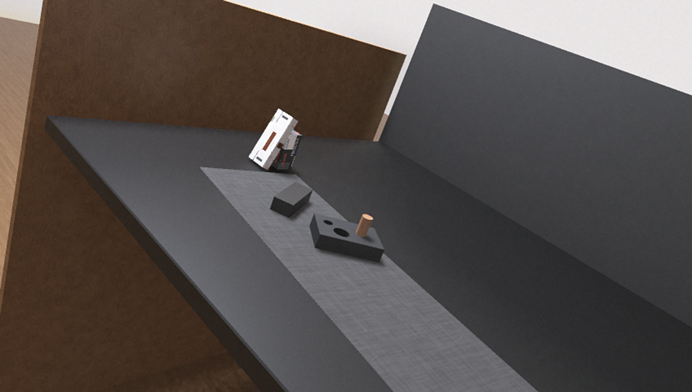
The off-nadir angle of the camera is 70°.
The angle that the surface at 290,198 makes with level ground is 1°.
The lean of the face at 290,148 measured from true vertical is 0°.
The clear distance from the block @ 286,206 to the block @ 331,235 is 4 cm.
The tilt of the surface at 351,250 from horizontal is 90°.
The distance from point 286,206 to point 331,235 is 11 cm.
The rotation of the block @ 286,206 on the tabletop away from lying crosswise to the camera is 74°.
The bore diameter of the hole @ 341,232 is 3 cm.
